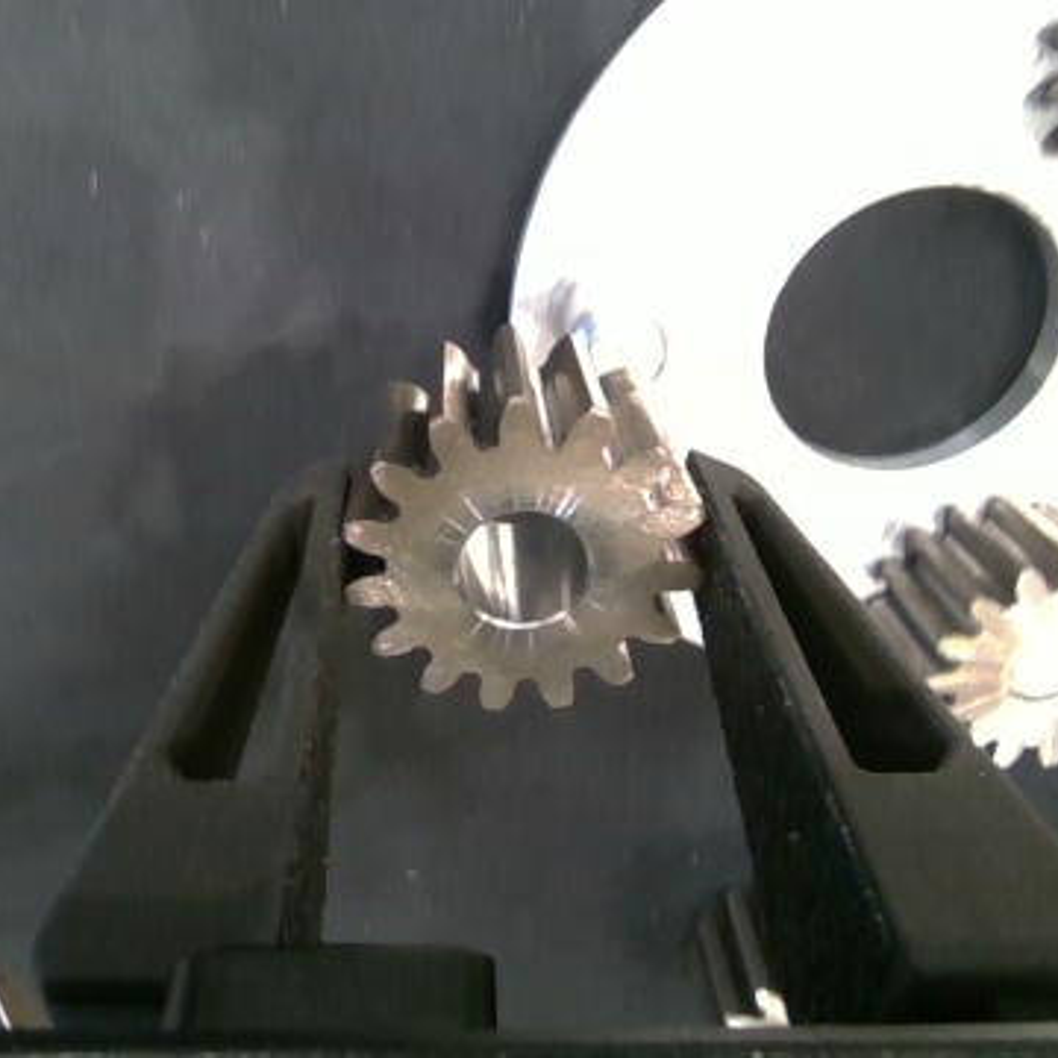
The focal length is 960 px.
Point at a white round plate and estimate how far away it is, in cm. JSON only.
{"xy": [706, 265], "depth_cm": 16.0}
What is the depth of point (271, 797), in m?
0.074
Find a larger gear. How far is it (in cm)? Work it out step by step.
Location: (518, 574)
Edges: (372, 470), (693, 585)
Span in the image = √((693 - 372)² + (585 - 470)²) = 341 px
Physical span ≈ 3.9 cm
Distance from the camera = focal length · physical span / span in the image = 960 · 3.9 / 341 = 11.0 cm
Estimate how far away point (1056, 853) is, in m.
0.068
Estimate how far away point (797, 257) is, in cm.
15.8
